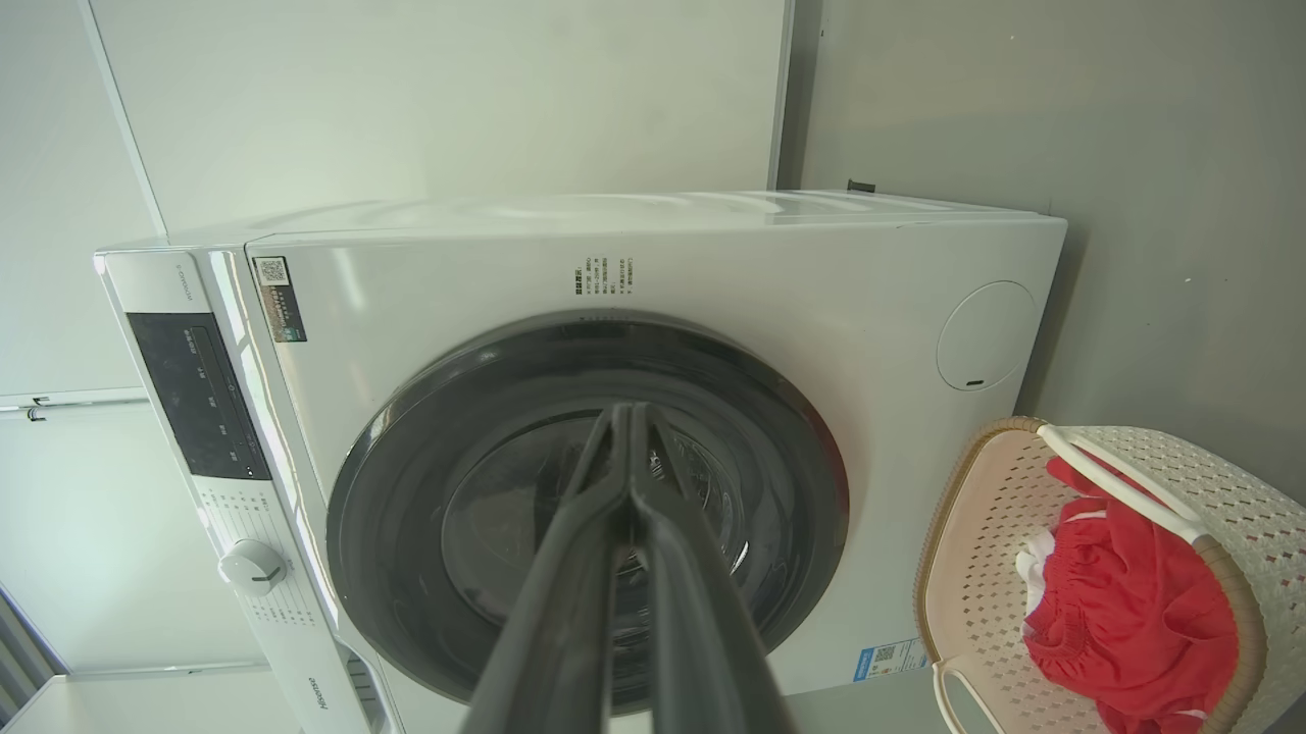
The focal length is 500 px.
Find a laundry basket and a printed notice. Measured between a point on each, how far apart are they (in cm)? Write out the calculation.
Laundry basket: pixel (972, 594), depth ≈ 50.4 cm
Printed notice: pixel (605, 273), depth ≈ 39.8 cm
Offset in the image plane ≈ 47.0 cm
Depth offset = 50.4 − 39.8 = 10.6 cm
Straight-line distance = √(offset in the image plane² + depth offset²) = √(47.0² + 10.6²) = 48.2 cm
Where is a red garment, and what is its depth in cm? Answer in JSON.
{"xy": [1131, 640], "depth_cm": 37.3}
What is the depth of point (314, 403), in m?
0.423
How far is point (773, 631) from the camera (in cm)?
55.3
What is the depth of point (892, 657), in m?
0.664
